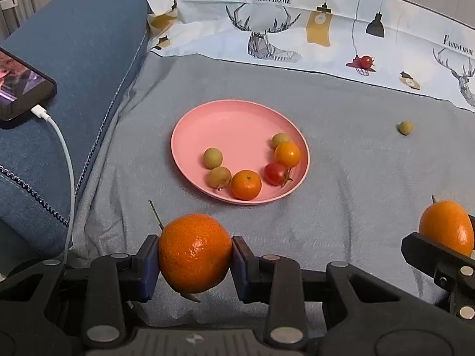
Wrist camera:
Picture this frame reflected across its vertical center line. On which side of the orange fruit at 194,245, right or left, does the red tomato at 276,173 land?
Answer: Left.
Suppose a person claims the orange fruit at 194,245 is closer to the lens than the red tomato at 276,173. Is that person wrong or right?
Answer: Right.
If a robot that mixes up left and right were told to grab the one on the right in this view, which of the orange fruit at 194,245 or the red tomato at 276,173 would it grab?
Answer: The orange fruit.
